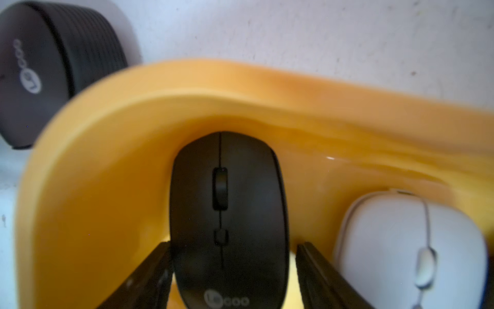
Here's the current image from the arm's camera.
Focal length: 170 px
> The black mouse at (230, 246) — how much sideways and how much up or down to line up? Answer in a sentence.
To line the gripper up with the black mouse, it should move 0.4 cm left and 1.7 cm up.
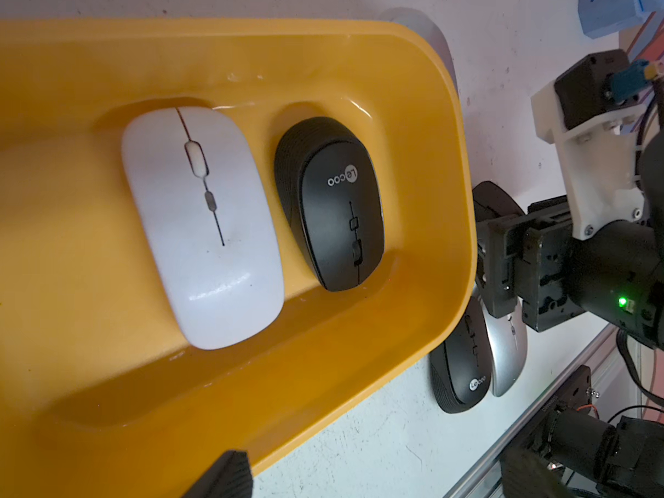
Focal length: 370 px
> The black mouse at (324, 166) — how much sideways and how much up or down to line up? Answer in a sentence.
To line the gripper up with the black mouse at (324, 166), it should move 2.7 cm left and 4.3 cm up.
